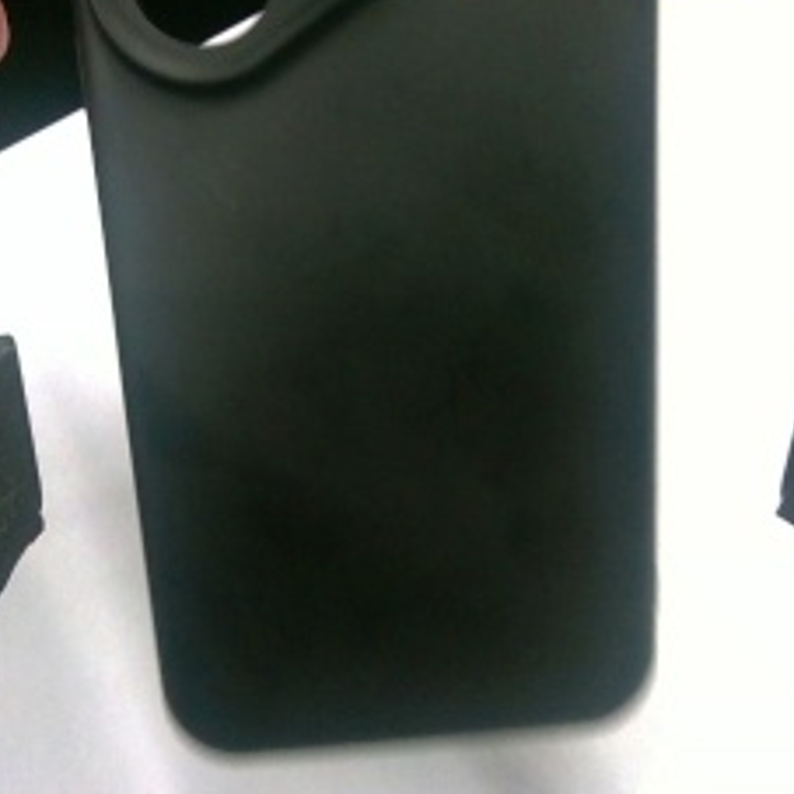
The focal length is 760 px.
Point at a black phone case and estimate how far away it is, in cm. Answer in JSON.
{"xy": [376, 169], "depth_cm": 9.7}
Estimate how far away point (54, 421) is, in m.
0.263
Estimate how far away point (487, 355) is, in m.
0.084
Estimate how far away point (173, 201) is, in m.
0.093
